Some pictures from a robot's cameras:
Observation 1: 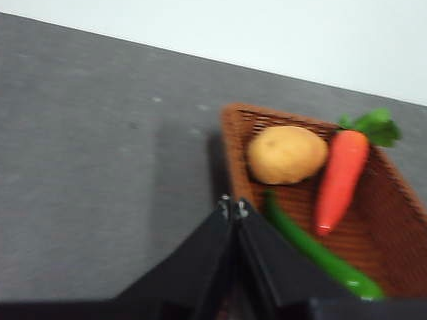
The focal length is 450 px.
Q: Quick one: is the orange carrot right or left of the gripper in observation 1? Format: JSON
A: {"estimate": "right"}
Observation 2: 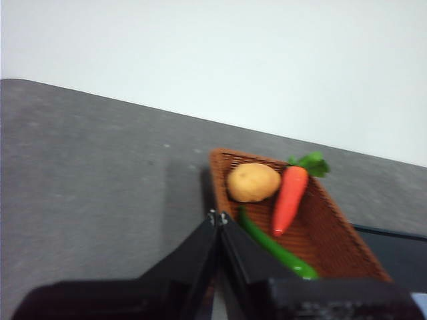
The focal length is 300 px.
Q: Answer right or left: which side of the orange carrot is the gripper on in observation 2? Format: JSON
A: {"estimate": "left"}
